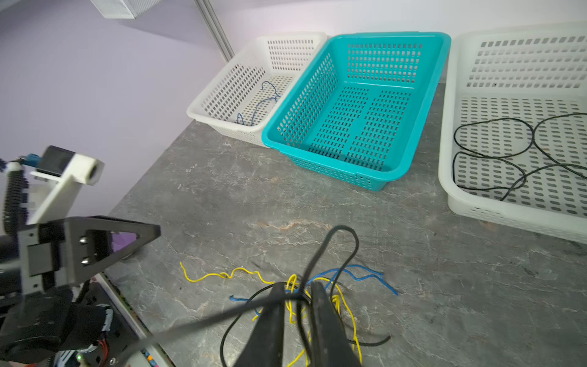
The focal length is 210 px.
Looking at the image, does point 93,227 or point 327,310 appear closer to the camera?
point 327,310

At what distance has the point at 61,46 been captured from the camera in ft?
1.510

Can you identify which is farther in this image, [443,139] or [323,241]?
[323,241]

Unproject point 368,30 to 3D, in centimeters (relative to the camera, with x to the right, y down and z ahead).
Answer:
(17.7, -34.0, 51.2)

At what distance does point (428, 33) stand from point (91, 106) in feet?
2.643

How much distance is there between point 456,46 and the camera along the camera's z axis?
37.6 cm

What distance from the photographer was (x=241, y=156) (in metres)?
0.536

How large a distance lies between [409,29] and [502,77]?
0.208 m

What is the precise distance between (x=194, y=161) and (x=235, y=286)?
35.5 cm

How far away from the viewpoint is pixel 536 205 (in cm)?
30.2

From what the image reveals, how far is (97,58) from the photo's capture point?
0.513 m

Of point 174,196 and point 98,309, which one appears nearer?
point 98,309

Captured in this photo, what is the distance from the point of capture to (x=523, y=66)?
0.378 m

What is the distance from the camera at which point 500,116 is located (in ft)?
1.274

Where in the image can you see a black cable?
(356, 242)

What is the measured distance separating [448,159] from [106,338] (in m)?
0.627

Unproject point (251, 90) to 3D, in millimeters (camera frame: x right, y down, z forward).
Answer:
(-145, -258, 661)

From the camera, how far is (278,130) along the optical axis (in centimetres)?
41.7
